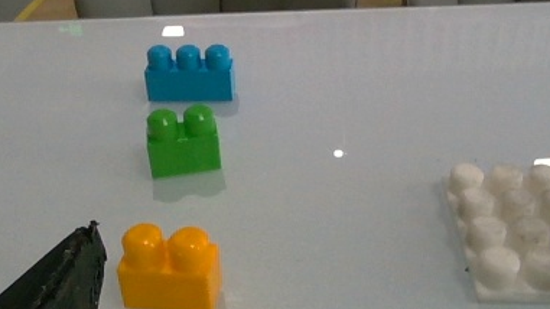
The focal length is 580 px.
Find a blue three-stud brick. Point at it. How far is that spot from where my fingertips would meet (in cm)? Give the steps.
Where the fingertips would meet: pixel (319, 218), depth ≈ 10.2 cm
Blue three-stud brick: pixel (184, 80), depth ≈ 63.1 cm
Ahead = object depth − fingertip depth = 63.1 − 10.2 = 52.9 cm
Right of the fingertips ≈ -10.2 cm
Down from the fingertips ≈ -4.0 cm
Straight-line distance = √(ahead² + right² + down²) = √(52.9² + (-10.2)² + (-4.0)²) = 54.0 cm
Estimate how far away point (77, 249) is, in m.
0.090
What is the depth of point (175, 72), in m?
0.626
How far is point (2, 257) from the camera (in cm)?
45.4
